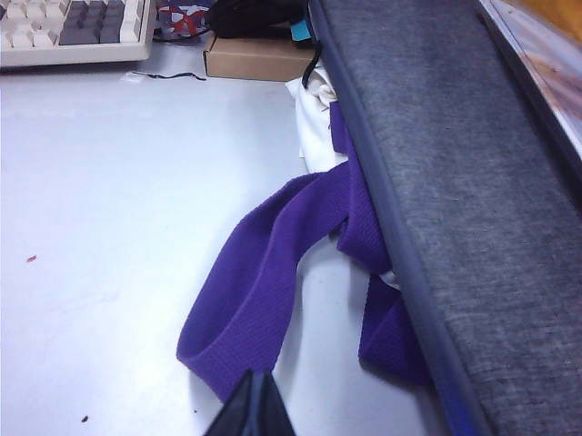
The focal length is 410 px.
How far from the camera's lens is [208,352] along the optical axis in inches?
7.33

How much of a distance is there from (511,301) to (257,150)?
25.5 cm

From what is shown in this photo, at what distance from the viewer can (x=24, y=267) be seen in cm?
25.7

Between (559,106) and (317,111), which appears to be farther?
(317,111)

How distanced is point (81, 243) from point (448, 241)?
0.228 metres

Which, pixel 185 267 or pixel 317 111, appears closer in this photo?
pixel 185 267

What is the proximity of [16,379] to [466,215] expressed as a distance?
234mm

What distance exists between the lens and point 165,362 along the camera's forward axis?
0.219 m

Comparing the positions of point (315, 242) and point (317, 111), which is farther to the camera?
point (317, 111)

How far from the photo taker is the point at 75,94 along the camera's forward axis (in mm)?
416

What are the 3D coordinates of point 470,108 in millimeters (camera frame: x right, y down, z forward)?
(107, -66, 254)

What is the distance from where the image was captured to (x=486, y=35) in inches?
12.50

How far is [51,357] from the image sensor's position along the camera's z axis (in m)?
0.216

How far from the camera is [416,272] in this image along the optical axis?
0.172 metres

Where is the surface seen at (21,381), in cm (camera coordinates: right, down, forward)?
(-13.7, 8.2, 20.6)

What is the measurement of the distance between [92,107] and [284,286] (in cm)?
29.8

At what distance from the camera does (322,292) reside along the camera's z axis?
10.24 inches

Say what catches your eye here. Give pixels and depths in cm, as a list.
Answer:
- purple strap (265,282): 21.2 cm
- grey case (455,182): 20.8 cm
